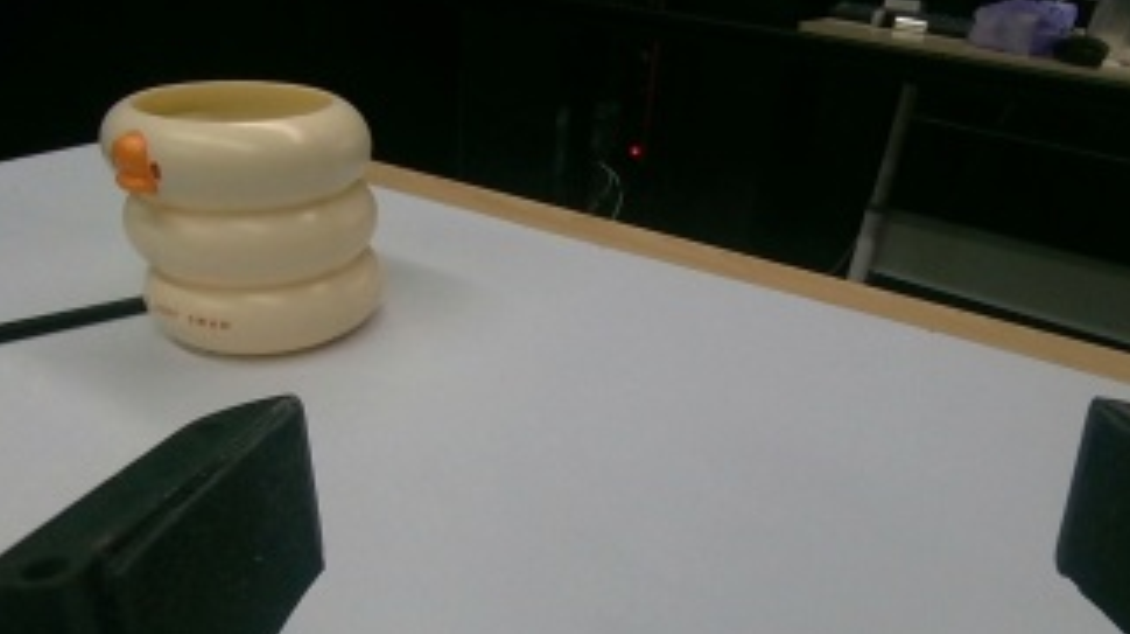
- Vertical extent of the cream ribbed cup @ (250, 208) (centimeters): 9.8
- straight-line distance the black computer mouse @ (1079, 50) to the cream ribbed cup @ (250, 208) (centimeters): 114.3
